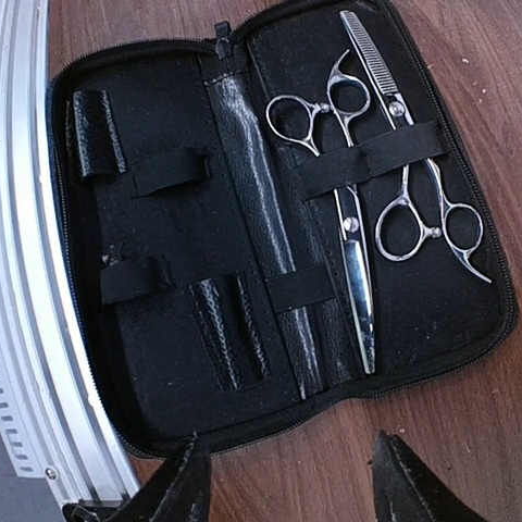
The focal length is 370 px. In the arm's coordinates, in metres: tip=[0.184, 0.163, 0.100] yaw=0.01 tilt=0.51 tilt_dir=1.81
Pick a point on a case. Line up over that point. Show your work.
Case: pixel (171, 272)
Where the gripper would land: (312, 382)
Offset right in the image: about -0.064 m
Offset up in the image: about 0.056 m
Image right, in the arm's axes = (cos(yaw), sin(yaw)) = (cos(0.01), sin(0.01)) = (1.000, 0.010)
Image up, in the arm's axes = (-sin(yaw), cos(yaw)) = (-0.010, 1.000)
Move = offset right * image right + offset up * image up = -0.064 * (1.000, 0.010) + 0.056 * (-0.010, 1.000) = (-0.065, 0.055) m
New position = tip + move = (0.184, 0.163) + (-0.065, 0.055) = (0.119, 0.218) m
Length of the move = sqrt((-0.065)^2 + 0.055^2) = 0.085 m
Lined up before the move (within 0.02 m)? 0.085 >= 0.02, so no
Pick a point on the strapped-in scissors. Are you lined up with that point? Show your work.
Strapped-in scissors: pixel (353, 234)
Where the gripper would land: (312, 382)
Offset right in the image: about 0.021 m
Offset up in the image: about 0.072 m
Image right, in the arm's axes = (cos(yaw), sin(yaw)) = (cos(0.01), sin(0.01)) = (1.000, 0.010)
Image up, in the arm's axes = (-sin(yaw), cos(yaw)) = (-0.010, 1.000)
Move = offset right * image right + offset up * image up = 0.021 * (1.000, 0.010) + 0.072 * (-0.010, 1.000) = (0.020, 0.072) m
New position = tip + move = (0.184, 0.163) + (0.020, 0.072) = (0.204, 0.235) m
Length of the move = sqrt(0.020^2 + 0.072^2) = 0.075 m
Lined up (within 0.02 m)? 0.075 >= 0.02, so no
